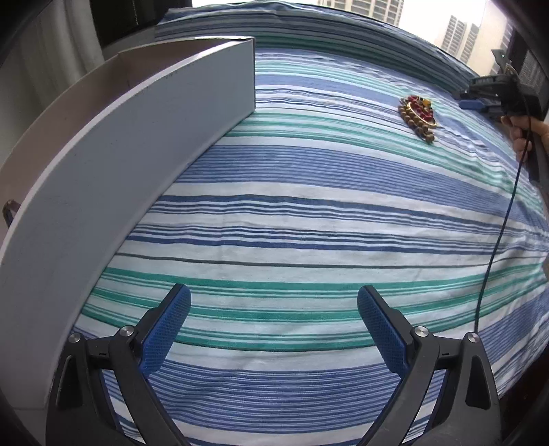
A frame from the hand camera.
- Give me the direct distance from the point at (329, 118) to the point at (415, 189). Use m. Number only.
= 0.136
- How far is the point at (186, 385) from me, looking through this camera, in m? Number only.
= 0.106
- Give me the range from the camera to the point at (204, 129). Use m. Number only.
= 0.182
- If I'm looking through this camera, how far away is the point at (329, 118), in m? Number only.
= 0.236
